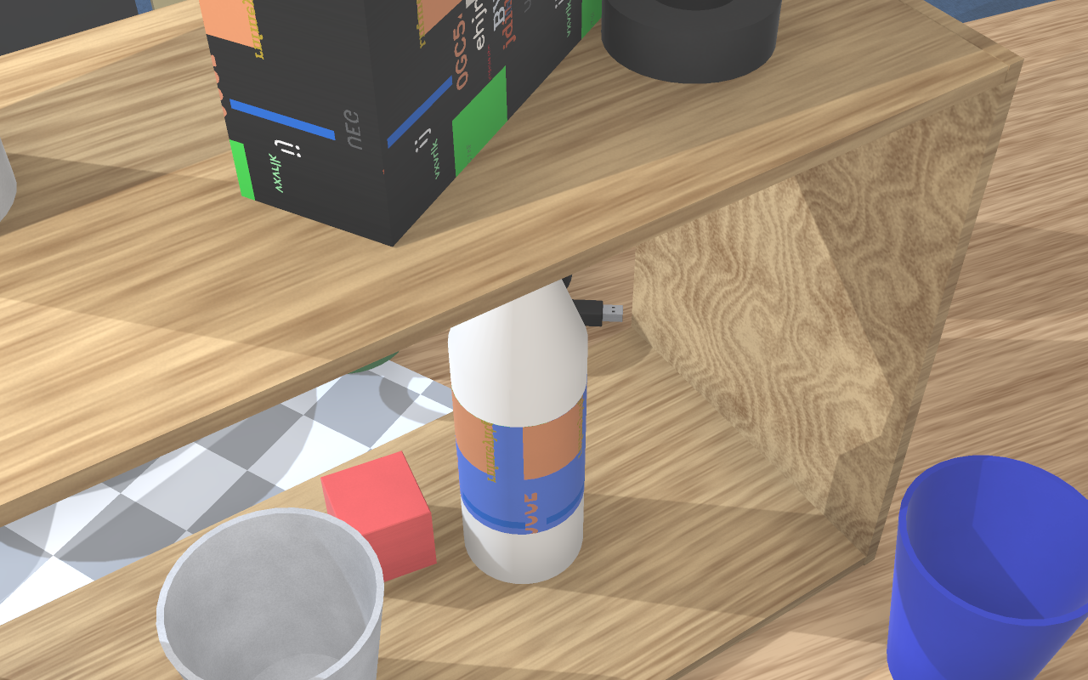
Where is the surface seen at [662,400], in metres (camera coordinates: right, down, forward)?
(0.066, 0.034, 0.702)

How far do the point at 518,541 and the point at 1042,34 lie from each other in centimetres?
65.6

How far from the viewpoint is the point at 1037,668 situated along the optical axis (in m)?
0.532

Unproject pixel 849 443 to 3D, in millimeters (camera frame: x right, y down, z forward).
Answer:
(145, 49, 599)

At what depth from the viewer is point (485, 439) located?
21.50 inches

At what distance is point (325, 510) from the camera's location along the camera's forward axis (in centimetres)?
64.8

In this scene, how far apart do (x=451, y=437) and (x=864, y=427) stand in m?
0.222

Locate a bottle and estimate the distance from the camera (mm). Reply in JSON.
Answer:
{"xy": [522, 433], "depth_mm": 538}

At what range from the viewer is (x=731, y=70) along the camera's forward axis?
0.421 m

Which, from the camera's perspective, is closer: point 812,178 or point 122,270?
point 122,270

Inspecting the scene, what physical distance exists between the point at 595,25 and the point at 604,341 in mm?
308

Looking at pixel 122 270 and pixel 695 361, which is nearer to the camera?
pixel 122 270

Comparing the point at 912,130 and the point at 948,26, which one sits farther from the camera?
the point at 912,130

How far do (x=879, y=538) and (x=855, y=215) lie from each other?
0.585ft

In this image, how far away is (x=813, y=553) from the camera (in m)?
0.627

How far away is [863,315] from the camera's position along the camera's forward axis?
551mm

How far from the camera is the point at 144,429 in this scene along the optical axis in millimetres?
314

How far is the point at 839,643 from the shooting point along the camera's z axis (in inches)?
23.63
